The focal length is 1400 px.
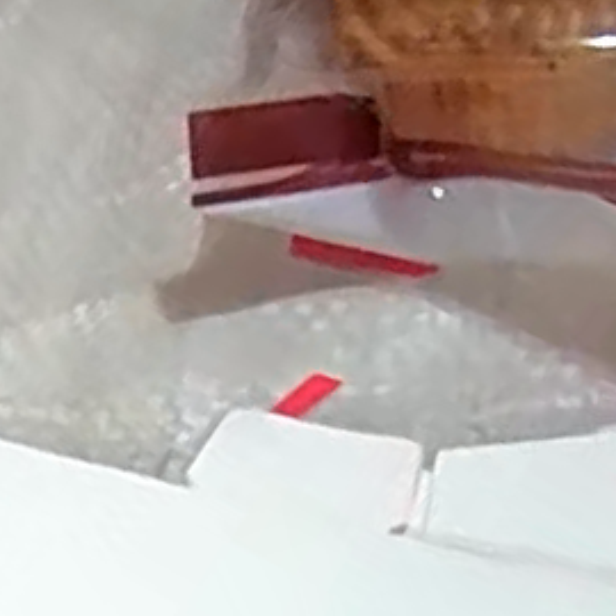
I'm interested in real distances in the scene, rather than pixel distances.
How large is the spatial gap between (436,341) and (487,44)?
0.049 meters

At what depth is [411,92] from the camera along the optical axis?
0.229 metres

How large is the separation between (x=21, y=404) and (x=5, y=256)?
3.5cm

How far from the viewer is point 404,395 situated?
0.737ft

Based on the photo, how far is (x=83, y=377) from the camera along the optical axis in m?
0.233

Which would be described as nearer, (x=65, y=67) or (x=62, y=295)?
(x=62, y=295)

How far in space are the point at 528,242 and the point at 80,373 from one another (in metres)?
0.076

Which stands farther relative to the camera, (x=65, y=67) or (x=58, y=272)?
(x=65, y=67)

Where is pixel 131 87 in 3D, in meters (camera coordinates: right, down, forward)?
(-0.036, -0.044, 0.281)

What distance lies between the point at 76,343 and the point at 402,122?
0.066m

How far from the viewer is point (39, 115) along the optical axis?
0.279 m

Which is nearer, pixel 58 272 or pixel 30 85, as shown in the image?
pixel 58 272

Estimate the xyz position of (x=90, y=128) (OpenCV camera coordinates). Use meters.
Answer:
(-0.043, -0.035, 0.275)

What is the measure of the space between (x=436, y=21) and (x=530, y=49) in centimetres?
1.9

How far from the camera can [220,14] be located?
0.964 ft

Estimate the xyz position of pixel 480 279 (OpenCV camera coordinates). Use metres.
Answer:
(0.029, -0.005, 0.234)

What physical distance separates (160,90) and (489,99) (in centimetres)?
7.9

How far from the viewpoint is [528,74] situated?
221 millimetres

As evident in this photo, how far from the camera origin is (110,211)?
26.3 centimetres

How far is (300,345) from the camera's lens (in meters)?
0.232

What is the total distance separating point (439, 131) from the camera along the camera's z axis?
0.752 ft
